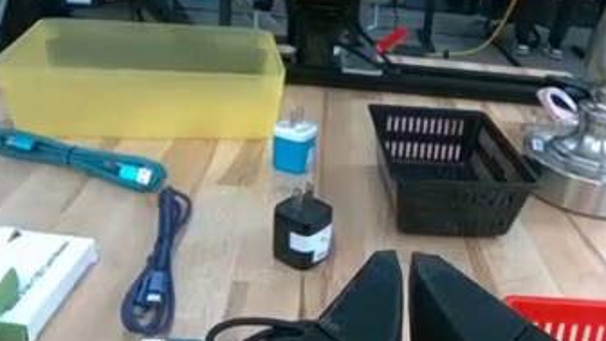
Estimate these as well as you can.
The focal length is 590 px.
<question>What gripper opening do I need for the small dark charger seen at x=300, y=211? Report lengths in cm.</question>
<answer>3.7 centimetres</answer>
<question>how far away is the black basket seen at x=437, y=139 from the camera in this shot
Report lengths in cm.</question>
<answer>55.6 centimetres</answer>
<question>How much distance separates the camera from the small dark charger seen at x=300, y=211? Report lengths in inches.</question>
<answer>15.2 inches</answer>
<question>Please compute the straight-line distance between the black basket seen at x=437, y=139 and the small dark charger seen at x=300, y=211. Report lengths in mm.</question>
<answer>213 millimetres</answer>
